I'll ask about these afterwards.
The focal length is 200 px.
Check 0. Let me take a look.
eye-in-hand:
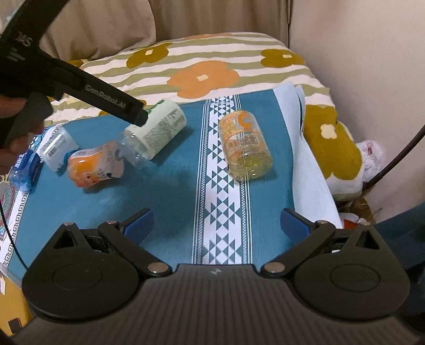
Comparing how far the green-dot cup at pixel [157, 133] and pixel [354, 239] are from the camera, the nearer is pixel [354, 239].
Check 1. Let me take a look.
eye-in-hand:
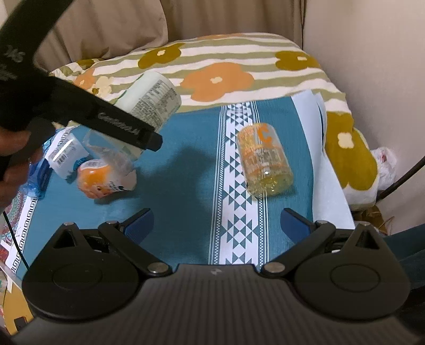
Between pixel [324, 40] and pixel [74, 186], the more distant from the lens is pixel [324, 40].
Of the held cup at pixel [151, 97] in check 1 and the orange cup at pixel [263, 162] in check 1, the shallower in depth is the held cup.
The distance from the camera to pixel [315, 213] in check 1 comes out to twenty centimetres.
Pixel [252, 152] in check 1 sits twenty-three centimetres from the camera.
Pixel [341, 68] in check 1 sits seventy-one centimetres from the camera.
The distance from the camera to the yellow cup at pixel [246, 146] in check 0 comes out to twenty-three centimetres.
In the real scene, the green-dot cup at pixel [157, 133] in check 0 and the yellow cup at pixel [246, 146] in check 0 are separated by thirteen centimetres, point to point.
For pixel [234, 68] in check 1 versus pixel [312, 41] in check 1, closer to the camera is pixel [234, 68] in check 1.
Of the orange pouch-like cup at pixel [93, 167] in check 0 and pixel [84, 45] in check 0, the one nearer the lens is the orange pouch-like cup at pixel [93, 167] in check 0.
